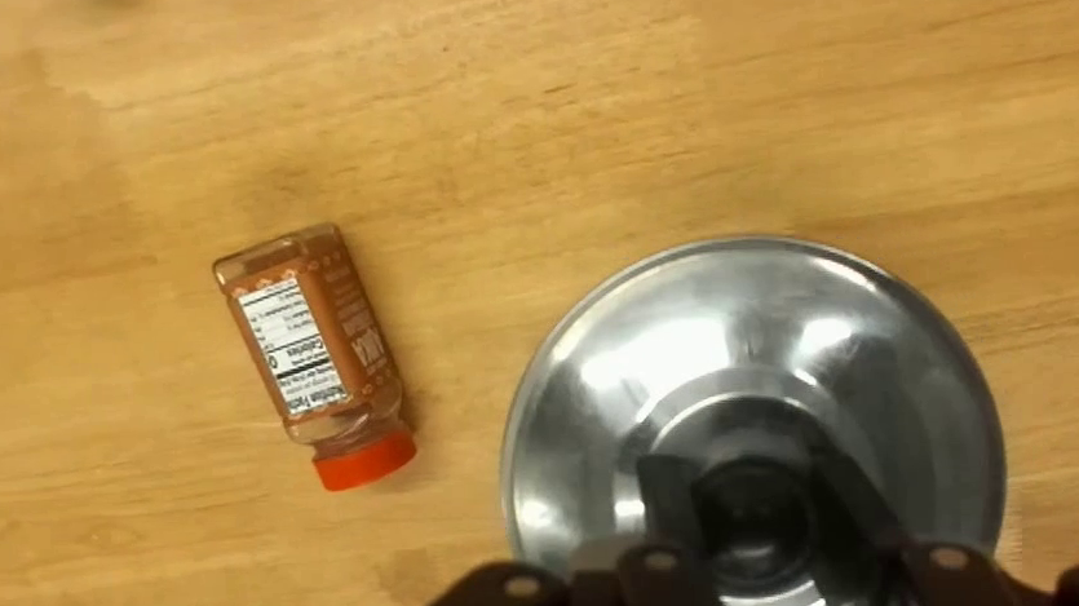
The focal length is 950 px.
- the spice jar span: 106 mm
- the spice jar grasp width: 53 mm
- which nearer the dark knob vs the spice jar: The dark knob
